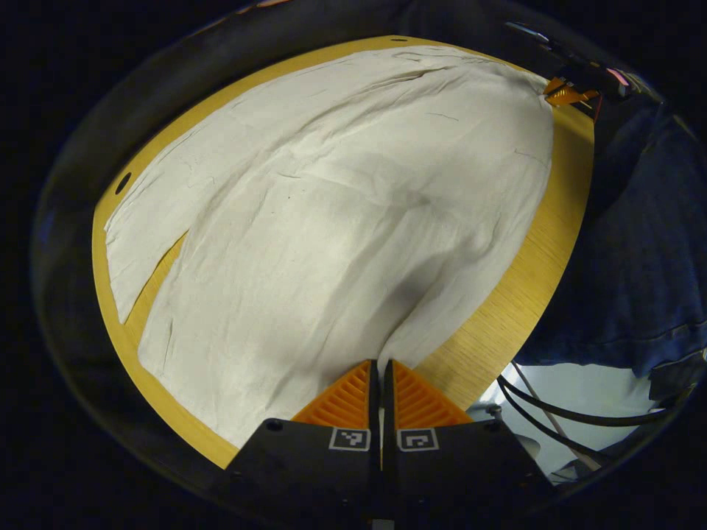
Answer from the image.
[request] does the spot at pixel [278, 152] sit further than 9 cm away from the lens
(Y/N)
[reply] Y
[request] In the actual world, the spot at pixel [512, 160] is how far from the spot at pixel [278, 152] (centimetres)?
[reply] 20.9 cm
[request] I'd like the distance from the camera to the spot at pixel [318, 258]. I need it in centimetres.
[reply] 15.1 cm
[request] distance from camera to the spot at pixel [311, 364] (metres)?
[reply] 0.139 m
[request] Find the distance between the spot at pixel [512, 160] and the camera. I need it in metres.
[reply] 0.150 m
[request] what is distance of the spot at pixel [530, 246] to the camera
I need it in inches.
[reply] 5.2 in
